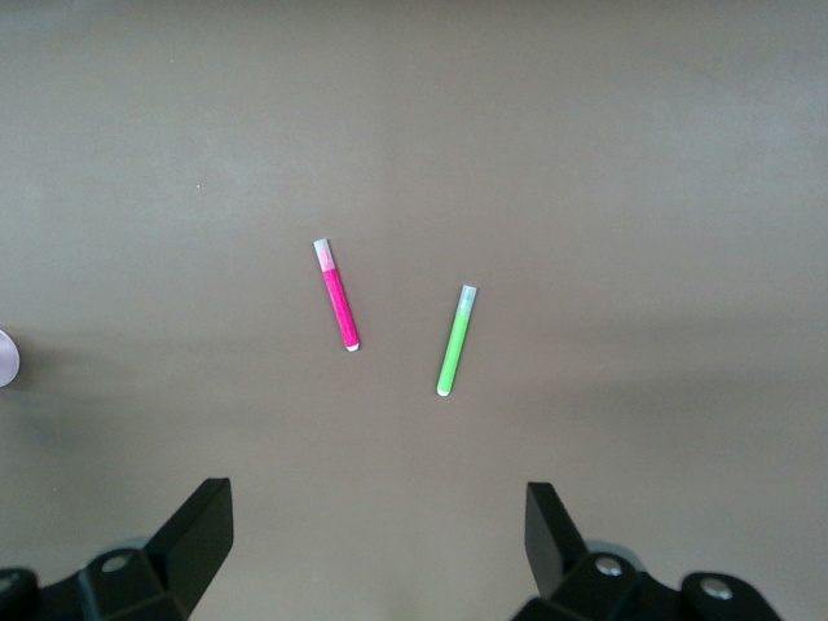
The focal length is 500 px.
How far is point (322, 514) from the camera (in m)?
0.630
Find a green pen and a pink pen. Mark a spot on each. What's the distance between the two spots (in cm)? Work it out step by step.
Green pen: at (454, 342), depth ≈ 57.3 cm
Pink pen: at (337, 295), depth ≈ 57.1 cm
Offset in the image plane ≈ 14.4 cm
Depth offset = 57.3 − 57.1 = 0.2 cm
Distance = √(offset in the image plane² + depth offset²) = √(14.4² + 0.2²) = 14.4 cm
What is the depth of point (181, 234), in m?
0.579
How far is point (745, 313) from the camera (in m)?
0.559
